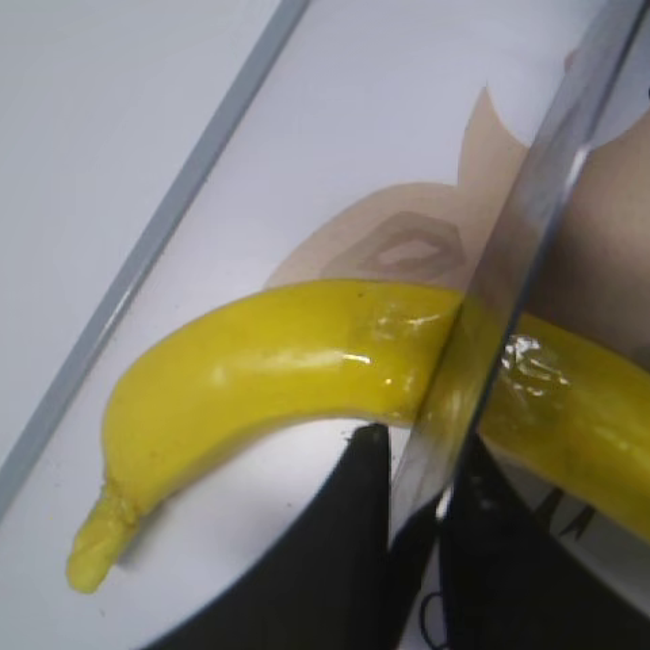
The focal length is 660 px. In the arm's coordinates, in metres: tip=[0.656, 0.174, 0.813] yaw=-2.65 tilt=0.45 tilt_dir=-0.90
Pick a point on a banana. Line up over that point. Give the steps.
Banana: at (264, 366)
Where the gripper would land: (427, 456)
Error right in the picture: about -0.033 m
Error up in the picture: about 0.022 m
Picture right, in the arm's axes = (cos(yaw), sin(yaw)) = (cos(-2.65), sin(-2.65)) = (-0.882, -0.472)
Picture up, in the arm's axes = (-sin(yaw), cos(yaw)) = (0.472, -0.882)
Move = error right * picture right + error up * picture up = -0.033 * (-0.882, -0.472) + 0.022 * (0.472, -0.882) = (0.039, -0.004) m
New position = tip + move = (0.656, 0.174) + (0.039, -0.004) = (0.695, 0.170) m
Distance to move = sqrt(0.039^2 + (-0.004)^2) = 0.039 m
Lined up to begin with (within 0.02 m)? 0.039 >= 0.02, so no
